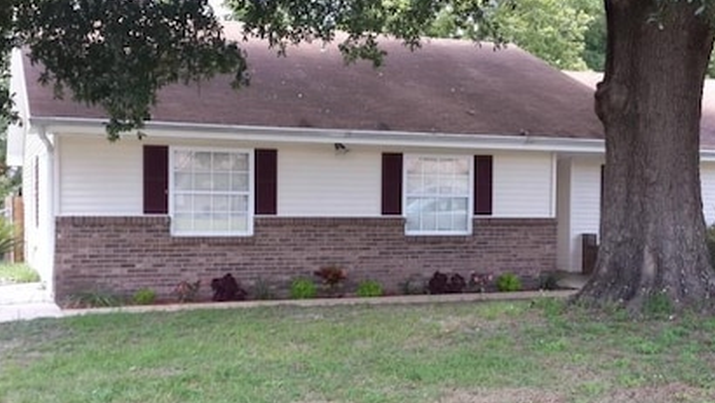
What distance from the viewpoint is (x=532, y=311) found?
9874 millimetres

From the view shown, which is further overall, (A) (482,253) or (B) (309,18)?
(A) (482,253)

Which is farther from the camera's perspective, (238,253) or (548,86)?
(548,86)

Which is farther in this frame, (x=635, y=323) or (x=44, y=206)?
(x=44, y=206)

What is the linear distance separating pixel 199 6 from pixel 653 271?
5.54 metres

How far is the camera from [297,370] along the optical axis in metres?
7.30

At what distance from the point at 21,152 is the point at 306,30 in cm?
1155

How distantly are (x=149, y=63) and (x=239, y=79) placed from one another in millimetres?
1521

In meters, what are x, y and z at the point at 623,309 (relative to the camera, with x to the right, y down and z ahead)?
(2.76, 1.12, 9.15)

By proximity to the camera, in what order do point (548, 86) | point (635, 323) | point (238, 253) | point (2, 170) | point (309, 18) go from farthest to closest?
point (2, 170), point (548, 86), point (238, 253), point (309, 18), point (635, 323)

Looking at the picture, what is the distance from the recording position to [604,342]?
798 cm

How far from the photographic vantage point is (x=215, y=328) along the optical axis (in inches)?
378

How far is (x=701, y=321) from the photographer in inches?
340

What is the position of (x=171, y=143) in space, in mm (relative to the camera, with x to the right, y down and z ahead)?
(-2570, -797, 12592)

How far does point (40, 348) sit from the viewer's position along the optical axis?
28.6 feet

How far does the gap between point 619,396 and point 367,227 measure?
25.1ft

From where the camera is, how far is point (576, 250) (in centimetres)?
1602

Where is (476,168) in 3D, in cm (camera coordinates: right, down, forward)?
(191, -53, 1422)

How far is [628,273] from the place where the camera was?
947cm

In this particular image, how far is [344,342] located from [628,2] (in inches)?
188

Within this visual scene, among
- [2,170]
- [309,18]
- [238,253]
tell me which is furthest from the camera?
[2,170]

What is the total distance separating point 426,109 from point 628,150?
17.0 ft

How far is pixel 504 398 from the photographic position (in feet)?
20.7
